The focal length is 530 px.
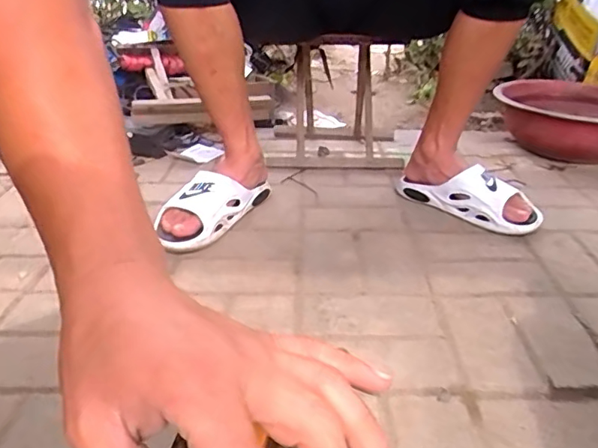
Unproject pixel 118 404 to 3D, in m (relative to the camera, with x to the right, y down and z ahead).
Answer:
(-0.067, 0.068, 0.201)

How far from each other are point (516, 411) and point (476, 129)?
0.987 m

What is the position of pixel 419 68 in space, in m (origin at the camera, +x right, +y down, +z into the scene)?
(0.425, -0.550, 1.847)

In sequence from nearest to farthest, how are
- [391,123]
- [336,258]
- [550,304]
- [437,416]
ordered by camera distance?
[437,416]
[550,304]
[336,258]
[391,123]

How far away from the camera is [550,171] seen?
3.533ft

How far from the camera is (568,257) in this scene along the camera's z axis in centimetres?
82.3

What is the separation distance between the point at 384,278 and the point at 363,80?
57.0 centimetres

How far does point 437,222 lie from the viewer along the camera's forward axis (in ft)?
3.089

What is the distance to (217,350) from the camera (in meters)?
0.205

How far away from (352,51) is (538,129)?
4.402 feet

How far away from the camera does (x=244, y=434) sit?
0.625 feet

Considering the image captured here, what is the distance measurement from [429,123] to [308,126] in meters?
0.504

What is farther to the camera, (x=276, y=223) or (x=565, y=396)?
(x=276, y=223)

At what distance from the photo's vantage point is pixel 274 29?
1045mm

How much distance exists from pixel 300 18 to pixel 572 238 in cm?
64.4

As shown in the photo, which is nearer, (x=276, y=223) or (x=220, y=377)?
(x=220, y=377)

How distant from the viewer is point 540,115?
1043mm

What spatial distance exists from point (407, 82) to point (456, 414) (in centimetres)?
141.6

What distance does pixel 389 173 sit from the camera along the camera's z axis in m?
1.131

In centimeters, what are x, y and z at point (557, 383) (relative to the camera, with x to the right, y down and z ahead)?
(29.9, 18.5, 59.7)

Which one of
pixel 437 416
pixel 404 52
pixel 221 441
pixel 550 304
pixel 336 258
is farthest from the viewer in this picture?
pixel 404 52

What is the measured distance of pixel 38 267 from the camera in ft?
2.775

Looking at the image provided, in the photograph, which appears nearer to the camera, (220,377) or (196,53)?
(220,377)
